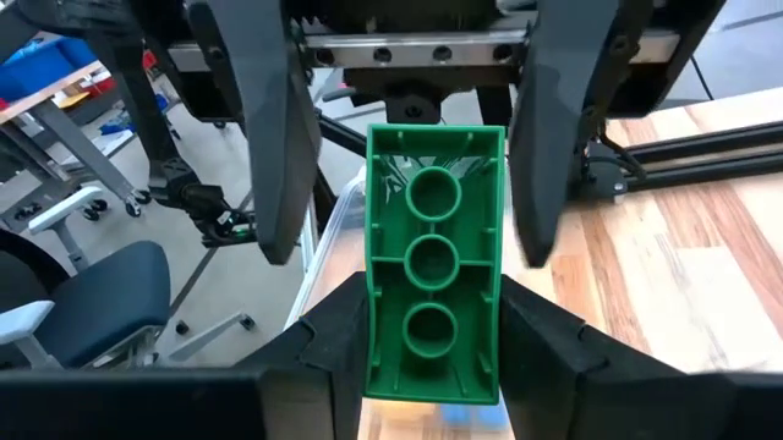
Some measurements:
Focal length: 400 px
How long would the green block be if I held it up to a ruler, in metres? Digits only.
Answer: 0.066
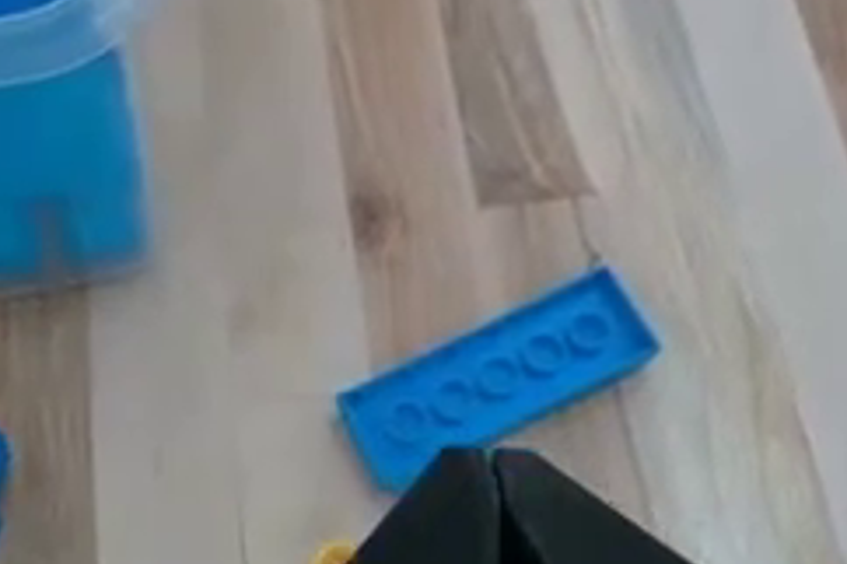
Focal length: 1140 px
How long would the small blue plastic building block at [568, 345] be if I held it up to a ruler, in metres? Digits only.
Answer: 0.097
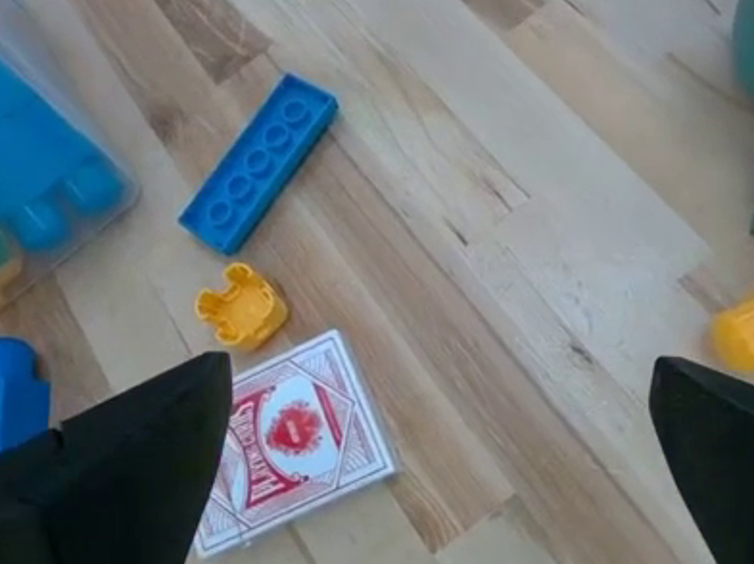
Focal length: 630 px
How long would the blue block at [242, 187] be if I held it up to a ruler, in metres? Digits only.
Answer: 0.097
